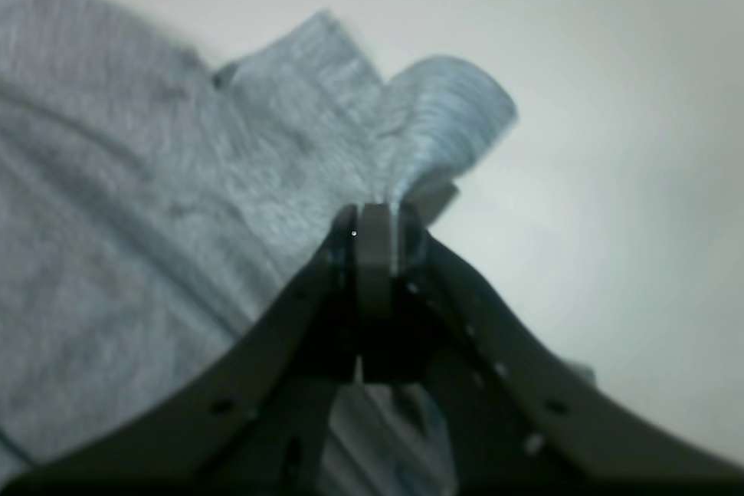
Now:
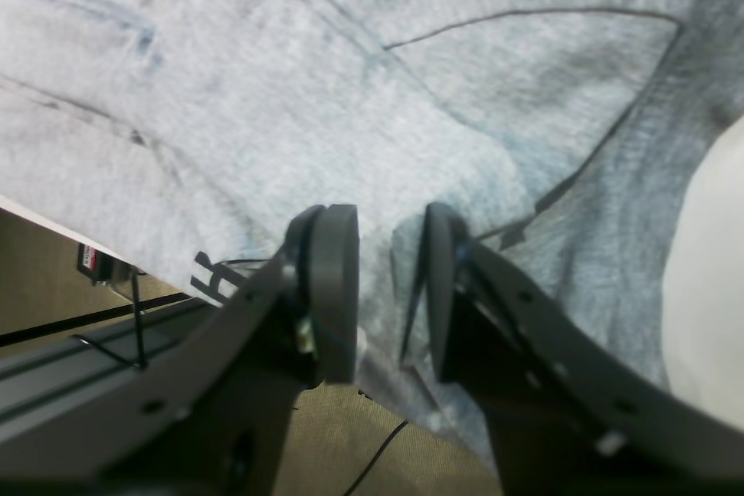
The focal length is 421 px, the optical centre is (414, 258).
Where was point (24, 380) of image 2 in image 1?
out of view
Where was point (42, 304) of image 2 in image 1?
out of view
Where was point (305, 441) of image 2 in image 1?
out of view
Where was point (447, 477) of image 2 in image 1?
out of view
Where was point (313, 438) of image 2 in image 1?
out of view
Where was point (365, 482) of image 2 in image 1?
out of view
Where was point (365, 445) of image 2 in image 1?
out of view
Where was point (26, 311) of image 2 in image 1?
out of view
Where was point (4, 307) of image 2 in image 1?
out of view
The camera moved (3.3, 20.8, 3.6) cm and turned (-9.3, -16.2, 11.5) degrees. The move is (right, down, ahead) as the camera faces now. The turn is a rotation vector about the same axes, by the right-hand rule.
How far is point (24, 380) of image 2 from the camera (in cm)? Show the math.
Same point in image 1: out of view, so can't triangulate
Depth by eye ≈ 21.1 cm
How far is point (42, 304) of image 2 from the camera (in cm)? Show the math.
Same point in image 1: out of view, so can't triangulate
Depth by eye ≈ 142.4 cm
